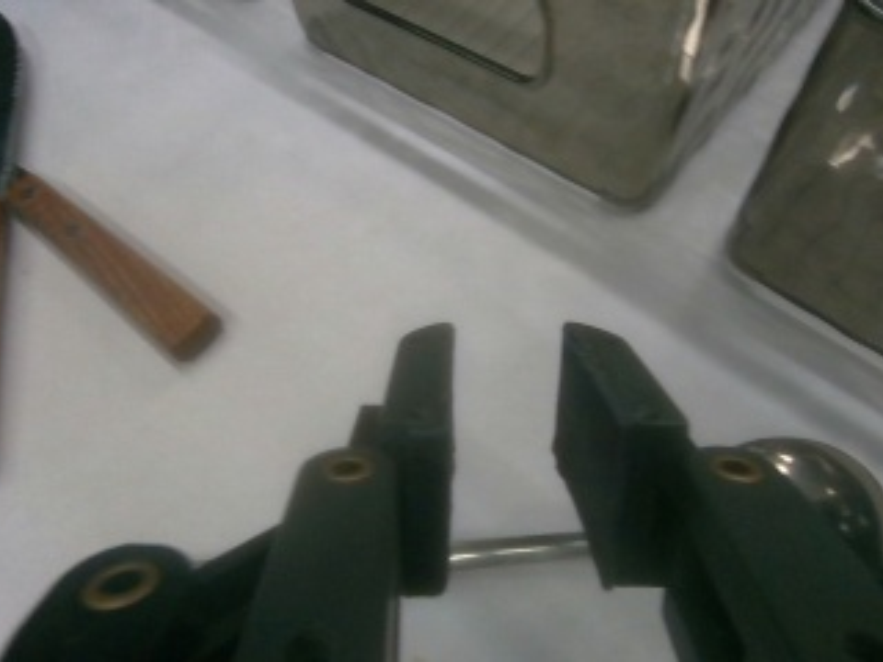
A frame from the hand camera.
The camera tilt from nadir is 28 degrees.
